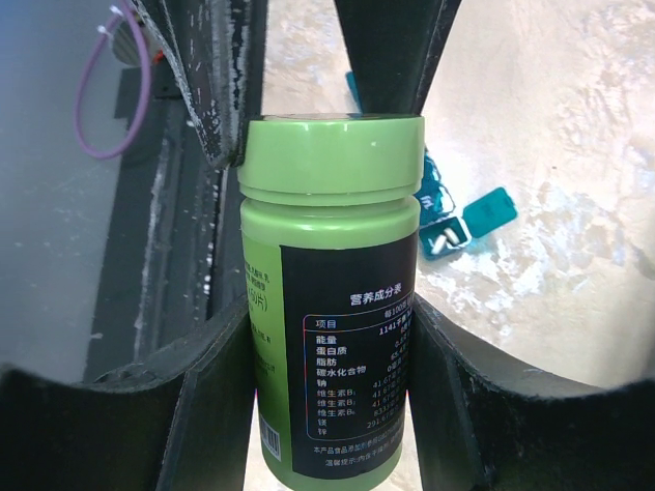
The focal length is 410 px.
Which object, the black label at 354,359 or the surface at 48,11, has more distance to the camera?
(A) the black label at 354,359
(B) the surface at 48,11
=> B
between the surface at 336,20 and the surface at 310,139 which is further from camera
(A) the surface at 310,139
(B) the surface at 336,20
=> B
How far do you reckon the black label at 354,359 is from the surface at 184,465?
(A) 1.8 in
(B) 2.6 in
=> A
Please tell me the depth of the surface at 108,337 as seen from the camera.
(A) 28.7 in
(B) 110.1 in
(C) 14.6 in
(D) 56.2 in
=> C
